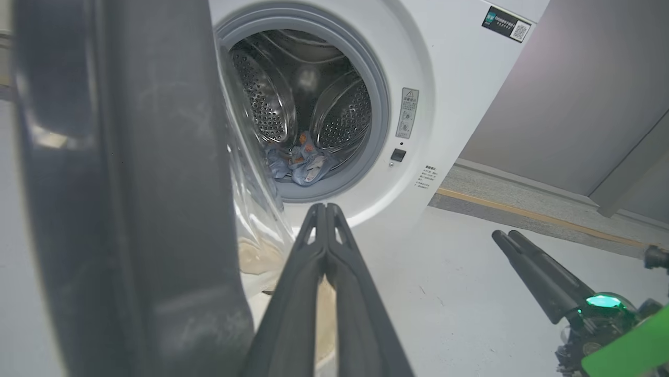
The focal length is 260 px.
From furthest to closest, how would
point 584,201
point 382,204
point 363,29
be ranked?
point 584,201, point 382,204, point 363,29

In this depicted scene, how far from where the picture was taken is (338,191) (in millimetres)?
519

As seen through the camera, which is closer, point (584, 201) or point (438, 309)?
point (438, 309)

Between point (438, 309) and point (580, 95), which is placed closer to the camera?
point (438, 309)

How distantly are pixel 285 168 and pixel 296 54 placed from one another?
0.346 meters

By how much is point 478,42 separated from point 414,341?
2.333 ft

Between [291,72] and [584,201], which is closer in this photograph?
[291,72]

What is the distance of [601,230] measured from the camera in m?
1.373

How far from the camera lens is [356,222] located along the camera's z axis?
21.31 inches

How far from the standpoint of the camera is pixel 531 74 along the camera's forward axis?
4.019ft

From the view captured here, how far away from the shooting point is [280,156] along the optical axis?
2.004ft

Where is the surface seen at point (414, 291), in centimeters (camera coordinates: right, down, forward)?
(26.2, 34.5, 83.5)

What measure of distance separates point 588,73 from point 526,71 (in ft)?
1.051

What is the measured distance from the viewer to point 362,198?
528mm

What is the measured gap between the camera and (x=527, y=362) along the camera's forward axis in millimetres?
727

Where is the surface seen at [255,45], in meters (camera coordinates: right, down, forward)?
(-0.213, -0.378, 0.697)

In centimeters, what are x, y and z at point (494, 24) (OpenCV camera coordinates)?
(21.8, -21.6, 33.9)

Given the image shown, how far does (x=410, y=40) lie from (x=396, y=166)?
0.210 m

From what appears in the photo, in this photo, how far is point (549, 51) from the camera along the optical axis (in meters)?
1.159

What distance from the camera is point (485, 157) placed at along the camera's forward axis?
4.815 ft

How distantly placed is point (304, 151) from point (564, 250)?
1.470 m

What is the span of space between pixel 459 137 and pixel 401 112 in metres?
0.107

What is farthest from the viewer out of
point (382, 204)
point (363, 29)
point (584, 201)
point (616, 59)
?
point (584, 201)
